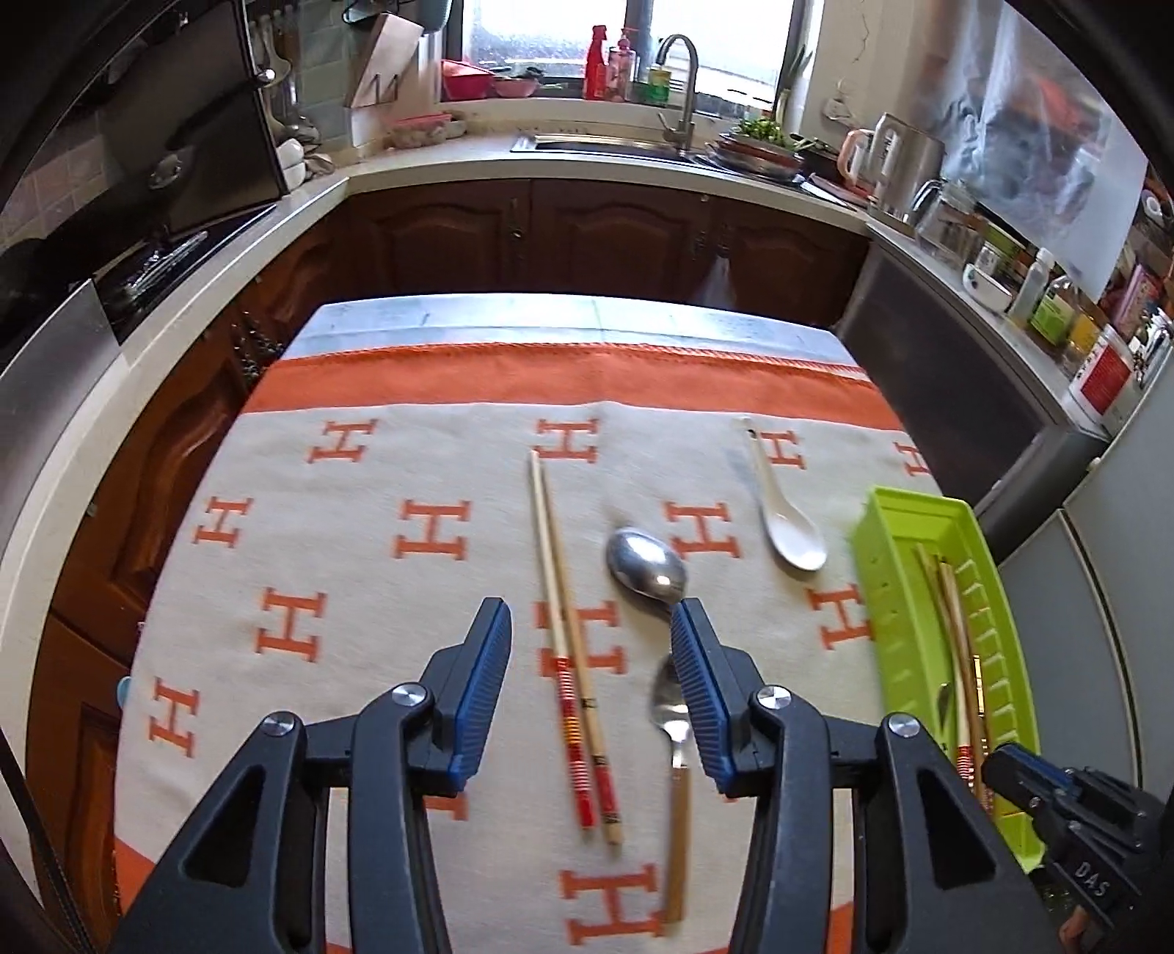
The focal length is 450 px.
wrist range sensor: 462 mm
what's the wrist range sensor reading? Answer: The wrist range sensor reads 462 mm.
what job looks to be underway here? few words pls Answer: Sorting utensils into a tray
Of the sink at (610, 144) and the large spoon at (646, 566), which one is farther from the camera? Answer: The sink.
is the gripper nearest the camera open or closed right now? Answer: Open
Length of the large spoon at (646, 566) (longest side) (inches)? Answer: 2.1 inches.
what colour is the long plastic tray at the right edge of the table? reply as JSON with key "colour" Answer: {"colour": "lime green"}
